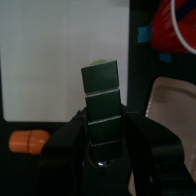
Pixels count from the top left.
What is the true 3D distance from the flat pink tray near [172, 101] to point [154, 72]?
67 millimeters

Guess how far the flat pink tray near [172, 101] is from the lens.
272 millimeters

Estimate the distance from the camera to point [164, 123].
276 millimeters

How far back from the lens is point [154, 72]?
266 millimeters

For this image, determine the depth of point [111, 52].
259 millimeters

Give the 3D distance separating point [165, 109] and point [149, 116].
37 millimeters

